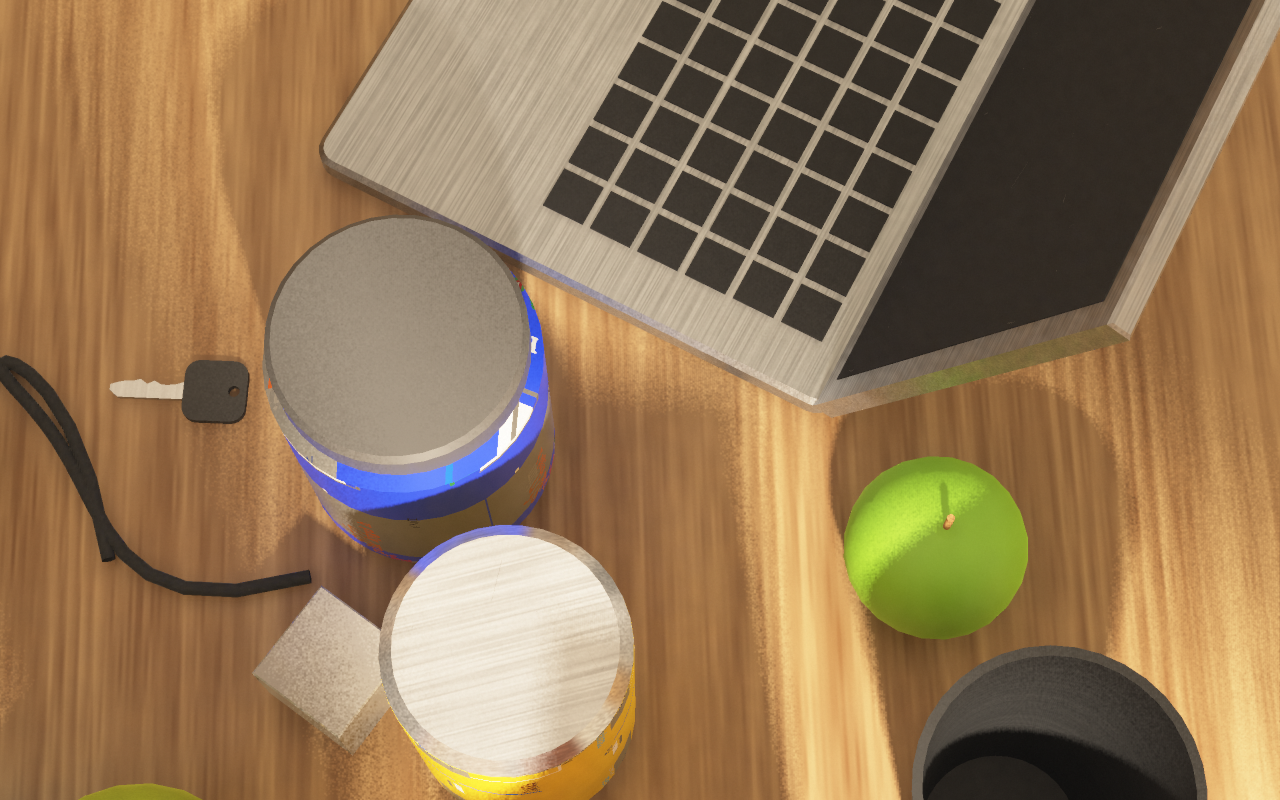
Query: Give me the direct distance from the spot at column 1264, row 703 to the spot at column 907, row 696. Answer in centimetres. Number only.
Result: 12.0
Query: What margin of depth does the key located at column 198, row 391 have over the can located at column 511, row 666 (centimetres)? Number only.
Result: 13.9
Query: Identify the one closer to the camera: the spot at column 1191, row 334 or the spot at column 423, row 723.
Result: spot at column 423, row 723
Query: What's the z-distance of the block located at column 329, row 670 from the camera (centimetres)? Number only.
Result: 69.0
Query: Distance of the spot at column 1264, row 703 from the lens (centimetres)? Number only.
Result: 72.2
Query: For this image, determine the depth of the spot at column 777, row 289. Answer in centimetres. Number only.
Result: 75.5
